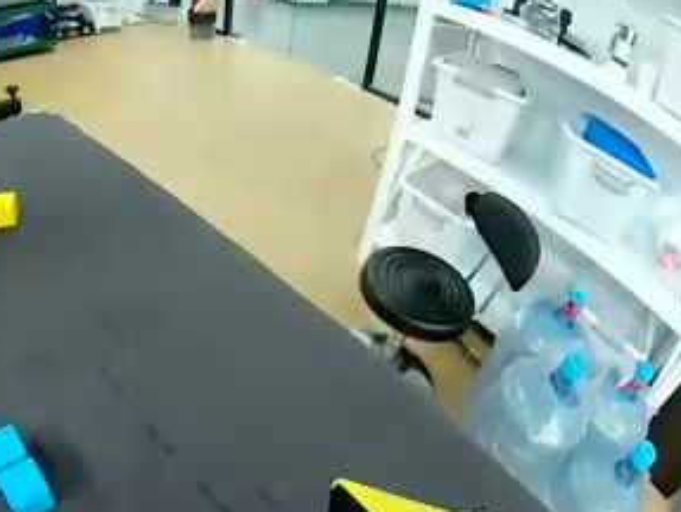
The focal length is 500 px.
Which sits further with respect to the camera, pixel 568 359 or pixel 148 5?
pixel 148 5

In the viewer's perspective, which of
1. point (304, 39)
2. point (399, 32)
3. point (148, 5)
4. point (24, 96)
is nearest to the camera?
point (24, 96)

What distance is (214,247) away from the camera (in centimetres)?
55.0

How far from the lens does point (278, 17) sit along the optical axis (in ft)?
11.923

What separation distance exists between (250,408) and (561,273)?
4.660 feet

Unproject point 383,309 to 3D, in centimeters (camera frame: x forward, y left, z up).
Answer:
(112.7, -9.8, -11.6)

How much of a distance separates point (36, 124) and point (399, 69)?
2958 millimetres

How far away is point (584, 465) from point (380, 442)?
818mm

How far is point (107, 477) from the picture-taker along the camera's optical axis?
0.307 meters

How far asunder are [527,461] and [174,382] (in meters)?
0.885

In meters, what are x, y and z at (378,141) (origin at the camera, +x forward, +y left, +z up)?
(2.813, -0.240, 0.644)

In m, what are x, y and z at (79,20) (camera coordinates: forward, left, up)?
(3.437, 1.967, 2.051)

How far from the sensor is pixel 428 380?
1463 mm

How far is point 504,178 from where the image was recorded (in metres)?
1.355

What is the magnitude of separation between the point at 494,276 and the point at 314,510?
128.2cm

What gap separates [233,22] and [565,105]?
3182mm

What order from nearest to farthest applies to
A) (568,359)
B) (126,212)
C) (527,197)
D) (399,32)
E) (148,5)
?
(126,212), (568,359), (527,197), (399,32), (148,5)

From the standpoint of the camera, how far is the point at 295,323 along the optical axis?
0.488 metres

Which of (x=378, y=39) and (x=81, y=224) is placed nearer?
(x=81, y=224)

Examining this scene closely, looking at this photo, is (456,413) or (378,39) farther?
(378,39)

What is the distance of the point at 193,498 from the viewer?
317 mm

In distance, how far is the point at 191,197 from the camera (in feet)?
6.385

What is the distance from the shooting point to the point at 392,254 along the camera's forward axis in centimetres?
127.9
